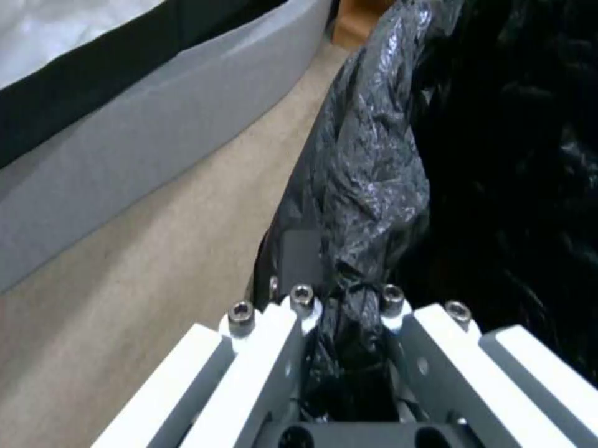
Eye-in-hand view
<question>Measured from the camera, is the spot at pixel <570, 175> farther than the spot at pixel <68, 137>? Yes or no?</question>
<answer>No</answer>
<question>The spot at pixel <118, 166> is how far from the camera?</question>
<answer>Roughly 51.8 centimetres</answer>
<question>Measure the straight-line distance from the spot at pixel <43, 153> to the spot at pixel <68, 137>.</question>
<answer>Roughly 3.4 centimetres</answer>
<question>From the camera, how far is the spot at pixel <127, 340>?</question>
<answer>Roughly 46.7 centimetres</answer>
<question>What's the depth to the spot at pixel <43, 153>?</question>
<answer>Roughly 40.8 centimetres</answer>
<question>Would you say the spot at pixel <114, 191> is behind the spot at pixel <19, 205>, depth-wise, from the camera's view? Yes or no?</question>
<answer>Yes</answer>
